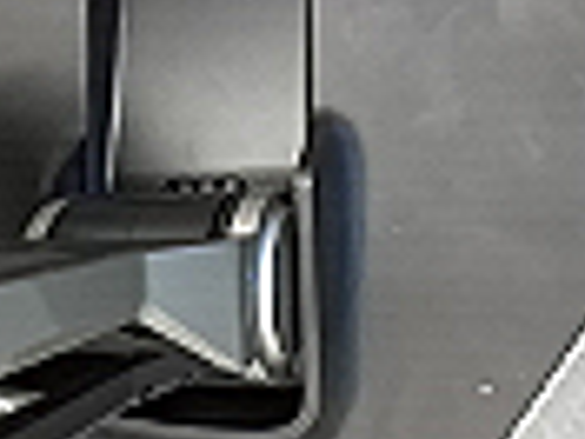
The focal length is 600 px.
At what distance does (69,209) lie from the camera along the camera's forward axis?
40.2 centimetres

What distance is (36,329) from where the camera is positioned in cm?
22.5

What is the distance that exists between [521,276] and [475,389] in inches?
2.99

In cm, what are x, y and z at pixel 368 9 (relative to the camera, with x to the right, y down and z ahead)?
(5.1, -14.2, 40.8)

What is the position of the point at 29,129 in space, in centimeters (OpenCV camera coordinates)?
(-22.3, -7.6, 50.2)

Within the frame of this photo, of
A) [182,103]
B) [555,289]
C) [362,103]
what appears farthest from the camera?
[182,103]

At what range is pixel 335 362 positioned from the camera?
39.5cm

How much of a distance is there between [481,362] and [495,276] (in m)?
0.054

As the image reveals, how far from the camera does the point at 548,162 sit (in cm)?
37.2

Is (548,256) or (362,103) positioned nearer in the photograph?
(548,256)

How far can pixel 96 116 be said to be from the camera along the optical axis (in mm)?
493

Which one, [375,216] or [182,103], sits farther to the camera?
[182,103]

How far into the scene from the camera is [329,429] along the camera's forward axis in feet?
1.311

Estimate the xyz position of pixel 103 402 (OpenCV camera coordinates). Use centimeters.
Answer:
(-8.3, 8.0, 26.0)

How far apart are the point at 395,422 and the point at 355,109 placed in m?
0.207

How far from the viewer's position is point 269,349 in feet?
1.146

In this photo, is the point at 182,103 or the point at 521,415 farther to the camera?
the point at 182,103

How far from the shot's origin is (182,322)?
0.298 m

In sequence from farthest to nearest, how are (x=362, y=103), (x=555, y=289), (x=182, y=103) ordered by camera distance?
(x=182, y=103) → (x=362, y=103) → (x=555, y=289)

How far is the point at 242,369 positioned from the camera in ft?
1.106

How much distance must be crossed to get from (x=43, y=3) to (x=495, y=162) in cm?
38.8

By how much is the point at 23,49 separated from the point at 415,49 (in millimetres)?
331

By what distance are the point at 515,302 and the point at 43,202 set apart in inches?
14.65
